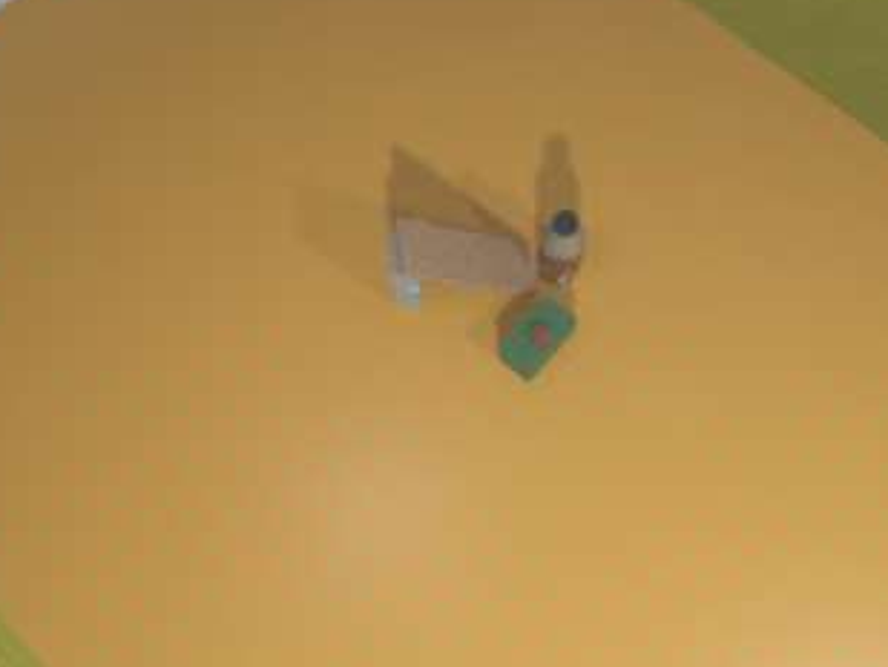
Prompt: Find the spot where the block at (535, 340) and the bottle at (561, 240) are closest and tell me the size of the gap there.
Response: 3.4 cm

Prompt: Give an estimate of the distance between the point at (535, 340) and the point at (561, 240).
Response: 12.2 cm

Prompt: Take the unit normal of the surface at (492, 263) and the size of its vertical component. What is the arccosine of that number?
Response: 35 degrees

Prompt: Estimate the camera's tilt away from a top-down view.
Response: 21 degrees

